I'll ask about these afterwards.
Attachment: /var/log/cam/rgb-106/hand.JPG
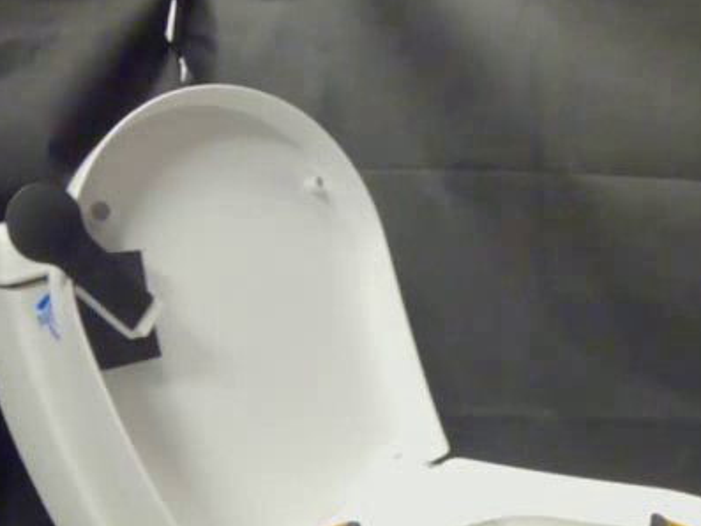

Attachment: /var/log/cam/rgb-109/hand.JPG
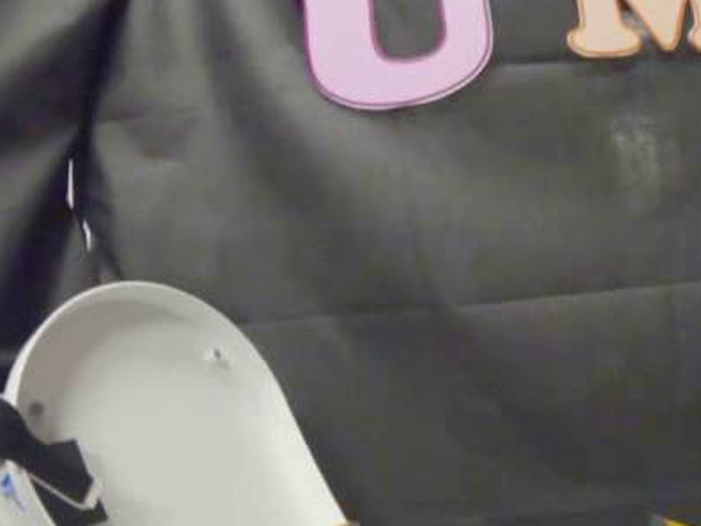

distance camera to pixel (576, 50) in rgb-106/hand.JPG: 65.1 cm.
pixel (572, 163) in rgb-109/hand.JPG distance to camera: 75.1 cm.
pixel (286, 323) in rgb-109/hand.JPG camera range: 82.0 cm.
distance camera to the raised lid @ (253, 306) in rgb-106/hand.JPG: 50.4 cm.
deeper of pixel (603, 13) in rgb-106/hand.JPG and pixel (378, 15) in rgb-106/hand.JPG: Pixel (378, 15) in rgb-106/hand.JPG.
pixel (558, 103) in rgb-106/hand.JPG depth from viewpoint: 67.1 cm.
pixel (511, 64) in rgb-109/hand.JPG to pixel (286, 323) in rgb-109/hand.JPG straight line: 52.7 cm.
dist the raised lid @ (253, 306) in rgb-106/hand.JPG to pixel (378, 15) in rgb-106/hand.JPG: 49.1 cm.
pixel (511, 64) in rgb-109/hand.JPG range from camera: 76.3 cm.
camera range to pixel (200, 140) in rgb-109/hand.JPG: 84.9 cm.
